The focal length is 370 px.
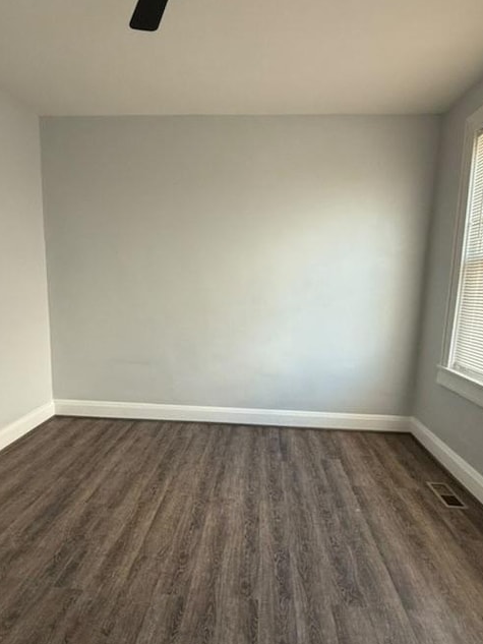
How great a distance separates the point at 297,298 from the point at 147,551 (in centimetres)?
221

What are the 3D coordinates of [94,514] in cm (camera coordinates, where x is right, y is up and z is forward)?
(-82, -107, 201)

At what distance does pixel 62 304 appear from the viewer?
3372 millimetres

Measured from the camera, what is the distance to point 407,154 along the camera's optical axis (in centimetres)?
308

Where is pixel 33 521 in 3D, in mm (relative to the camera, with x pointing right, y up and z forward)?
(-1119, -1073, 1929)

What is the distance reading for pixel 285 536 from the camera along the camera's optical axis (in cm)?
188

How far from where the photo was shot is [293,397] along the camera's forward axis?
3336 mm

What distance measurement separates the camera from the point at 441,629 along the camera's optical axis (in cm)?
138

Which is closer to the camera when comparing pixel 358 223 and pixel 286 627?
pixel 286 627

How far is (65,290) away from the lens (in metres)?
3.36

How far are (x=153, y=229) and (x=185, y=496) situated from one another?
2.19 metres

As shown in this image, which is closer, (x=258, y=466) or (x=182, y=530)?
(x=182, y=530)

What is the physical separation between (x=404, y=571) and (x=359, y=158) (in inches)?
113

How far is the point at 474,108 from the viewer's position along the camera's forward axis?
101 inches

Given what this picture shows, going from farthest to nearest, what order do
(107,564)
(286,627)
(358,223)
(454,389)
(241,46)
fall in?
(358,223) → (454,389) → (241,46) → (107,564) → (286,627)

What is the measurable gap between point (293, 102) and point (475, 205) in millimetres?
1514

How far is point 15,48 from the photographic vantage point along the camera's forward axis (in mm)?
2245

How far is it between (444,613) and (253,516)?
37.7 inches

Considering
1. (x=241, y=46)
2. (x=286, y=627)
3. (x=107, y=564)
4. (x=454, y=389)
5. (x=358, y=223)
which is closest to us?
(x=286, y=627)

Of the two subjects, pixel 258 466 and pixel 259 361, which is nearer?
pixel 258 466

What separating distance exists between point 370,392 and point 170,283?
6.68ft

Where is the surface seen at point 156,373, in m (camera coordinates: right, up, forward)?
(-0.79, -0.49, 3.40)

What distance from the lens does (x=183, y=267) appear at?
10.8 ft
